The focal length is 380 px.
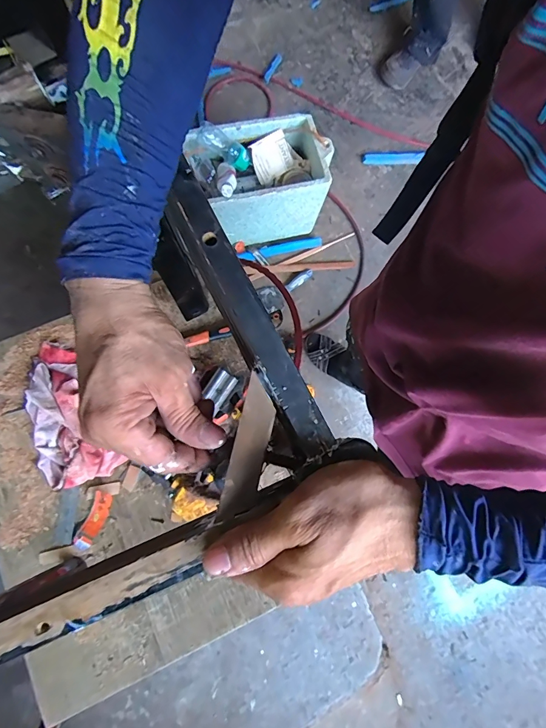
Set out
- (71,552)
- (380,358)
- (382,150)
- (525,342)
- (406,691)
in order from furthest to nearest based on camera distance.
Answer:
(382,150) → (406,691) → (71,552) → (380,358) → (525,342)

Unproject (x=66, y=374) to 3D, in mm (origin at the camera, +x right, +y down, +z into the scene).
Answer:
(-361, 18, 660)

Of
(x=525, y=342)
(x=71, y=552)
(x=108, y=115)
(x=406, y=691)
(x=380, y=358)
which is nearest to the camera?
(x=108, y=115)

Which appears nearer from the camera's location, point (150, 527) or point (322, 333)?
point (150, 527)

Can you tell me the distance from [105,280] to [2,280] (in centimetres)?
138.5

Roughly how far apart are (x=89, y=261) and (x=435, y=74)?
5.957 feet

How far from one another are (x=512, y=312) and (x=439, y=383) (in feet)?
0.351

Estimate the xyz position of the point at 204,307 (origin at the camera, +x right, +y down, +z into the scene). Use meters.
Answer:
(-0.126, -0.104, 0.697)

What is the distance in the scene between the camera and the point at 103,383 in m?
0.219

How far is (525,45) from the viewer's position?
0.541 feet

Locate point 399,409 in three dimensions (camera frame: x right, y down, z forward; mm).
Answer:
(155, 55, 463)

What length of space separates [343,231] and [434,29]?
82.6 cm

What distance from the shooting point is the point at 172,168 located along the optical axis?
252mm

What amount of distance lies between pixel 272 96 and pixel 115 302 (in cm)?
151.8

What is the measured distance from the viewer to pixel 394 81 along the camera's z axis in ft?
4.741

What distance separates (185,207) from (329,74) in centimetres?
158.1

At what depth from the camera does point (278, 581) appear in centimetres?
21.1

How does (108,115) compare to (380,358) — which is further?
(380,358)

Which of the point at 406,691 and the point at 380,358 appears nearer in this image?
the point at 380,358

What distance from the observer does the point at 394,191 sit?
1.359 m

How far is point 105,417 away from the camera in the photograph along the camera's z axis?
0.216 m

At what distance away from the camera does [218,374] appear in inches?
24.83

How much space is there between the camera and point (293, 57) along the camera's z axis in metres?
1.465
